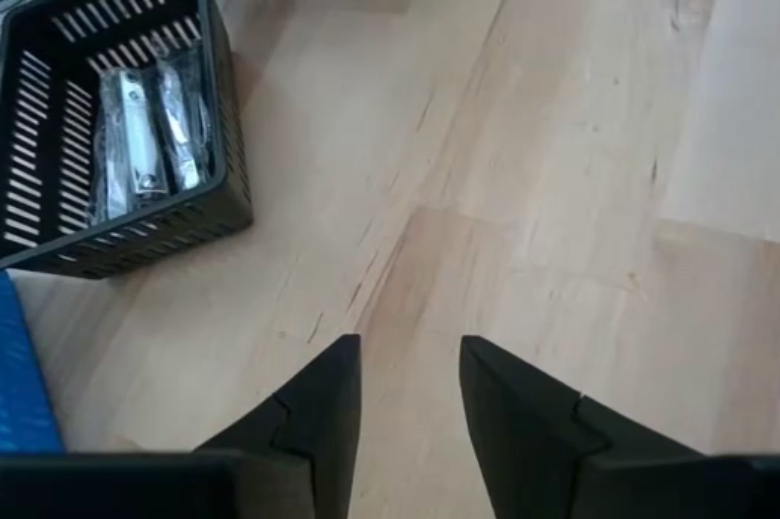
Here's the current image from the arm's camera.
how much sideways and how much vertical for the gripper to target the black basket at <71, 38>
0.172 m to the left, 0.087 m up
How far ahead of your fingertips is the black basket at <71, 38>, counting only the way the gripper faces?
0.193 m
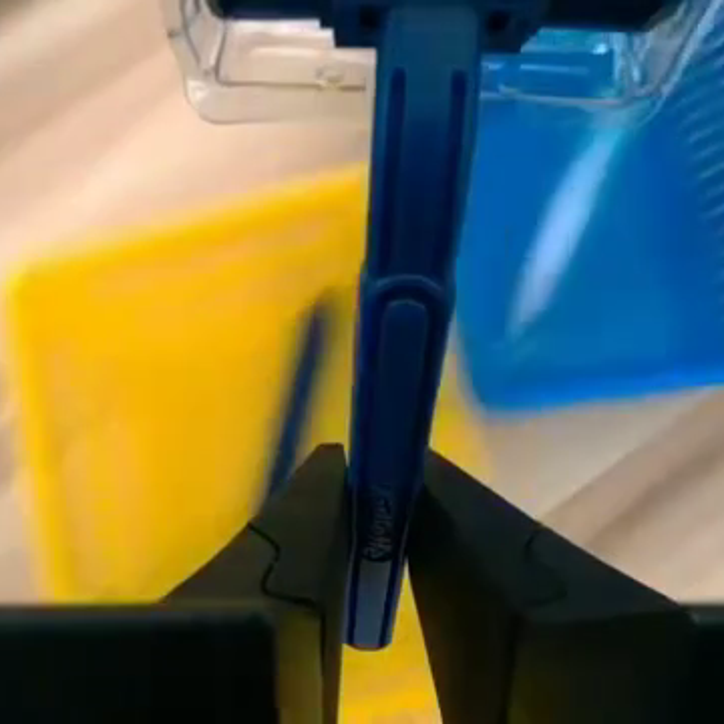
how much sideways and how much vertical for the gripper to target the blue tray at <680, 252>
0.115 m to the right, 0.017 m up
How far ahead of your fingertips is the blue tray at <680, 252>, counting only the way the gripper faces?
0.127 m
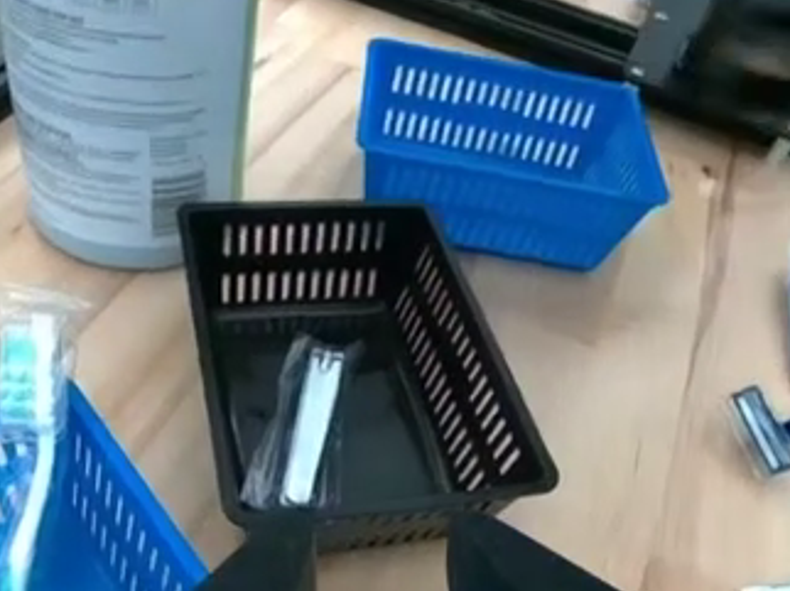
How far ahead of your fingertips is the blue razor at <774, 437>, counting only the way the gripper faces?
0.226 m
